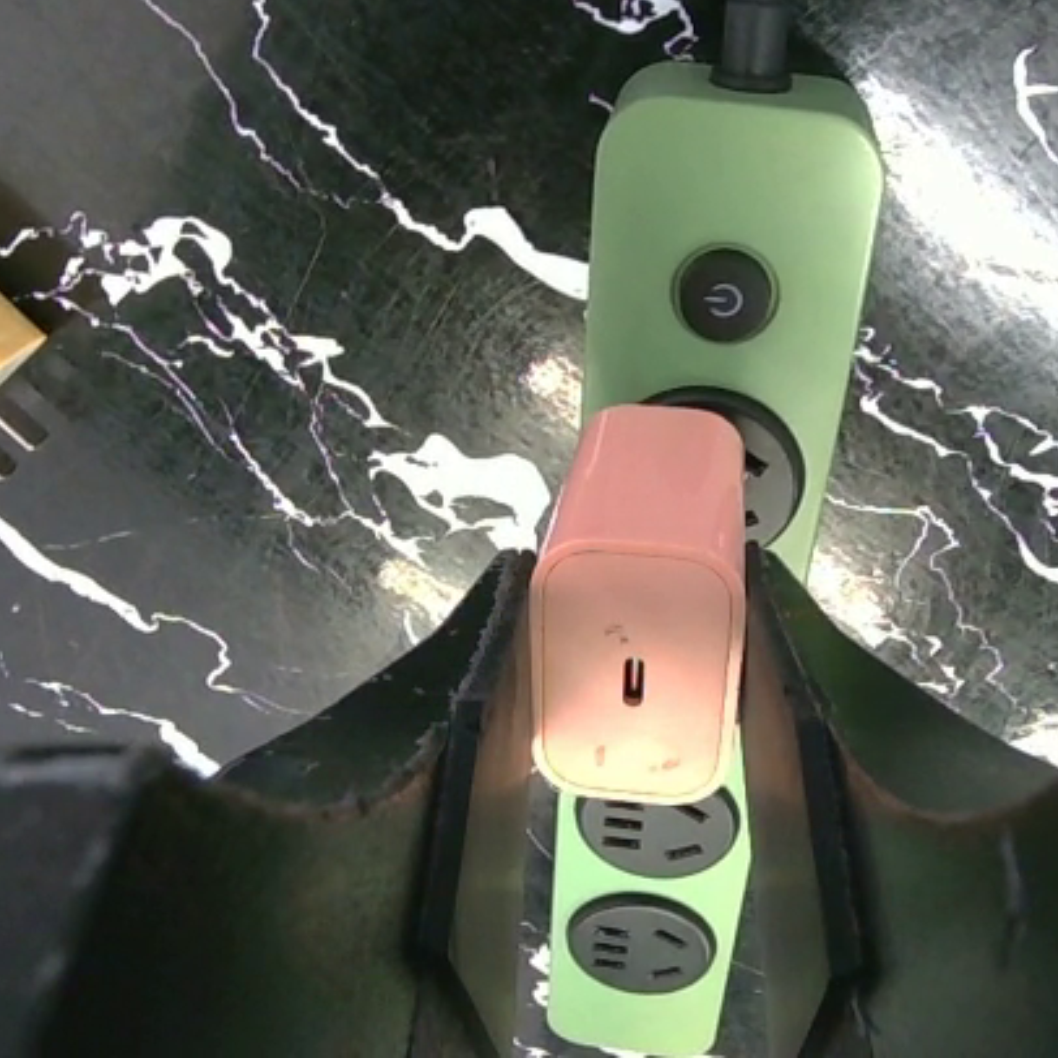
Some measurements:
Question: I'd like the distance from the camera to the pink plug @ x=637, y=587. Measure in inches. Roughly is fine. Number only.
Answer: 5

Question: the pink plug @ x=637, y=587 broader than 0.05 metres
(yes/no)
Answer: No.

